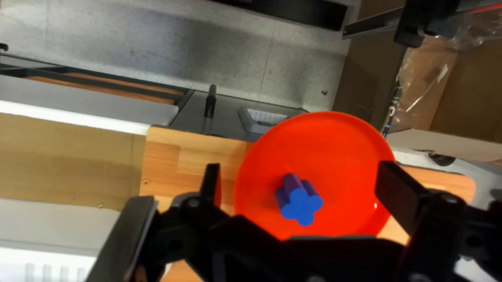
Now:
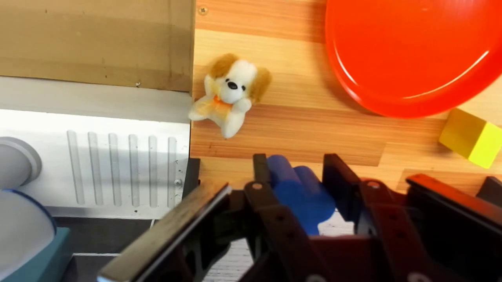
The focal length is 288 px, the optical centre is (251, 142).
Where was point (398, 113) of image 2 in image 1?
hidden
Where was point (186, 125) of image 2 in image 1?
hidden
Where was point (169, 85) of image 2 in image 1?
hidden
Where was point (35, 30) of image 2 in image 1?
[21, 165]
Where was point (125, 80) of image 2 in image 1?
[90, 204]
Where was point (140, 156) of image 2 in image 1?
out of view
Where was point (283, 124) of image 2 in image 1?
hidden
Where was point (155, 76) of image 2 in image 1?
[116, 201]
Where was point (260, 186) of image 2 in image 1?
on the gripper
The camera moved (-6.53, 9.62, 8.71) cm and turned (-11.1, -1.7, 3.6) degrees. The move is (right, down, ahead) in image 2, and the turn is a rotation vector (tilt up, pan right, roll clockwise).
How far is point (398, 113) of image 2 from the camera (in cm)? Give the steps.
Same point in image 1: hidden, so can't triangulate
Depth by eye: about 26.9 cm
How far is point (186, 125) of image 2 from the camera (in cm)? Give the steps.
Same point in image 1: hidden, so can't triangulate
Depth by eye: about 27.4 cm
